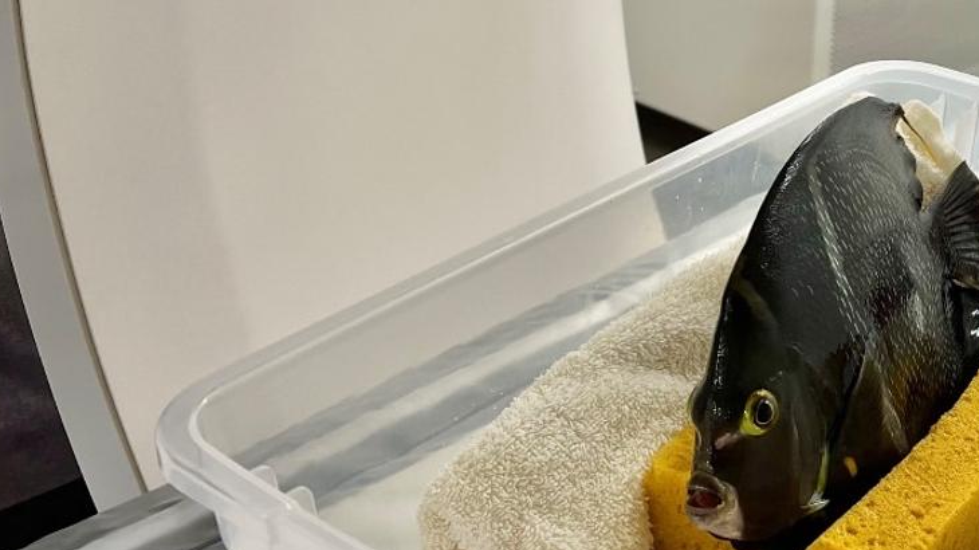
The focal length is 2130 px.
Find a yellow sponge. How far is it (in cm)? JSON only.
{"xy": [881, 535], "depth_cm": 69.3}
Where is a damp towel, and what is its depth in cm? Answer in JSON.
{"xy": [632, 393], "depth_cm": 77.2}
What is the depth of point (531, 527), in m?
0.725
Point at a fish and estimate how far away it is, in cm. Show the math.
Position in the image: (837, 332)
Edges: (744, 547), (911, 129)
Apparent size = √((911 − 744)² + (547 − 129)²) = 450 px
Physical size ≈ 15.4 cm
Depth = focal length × physical size / apparent size = 2130 × 15.4 / 450 = 72.9 cm
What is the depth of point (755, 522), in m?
0.688
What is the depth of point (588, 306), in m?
0.872
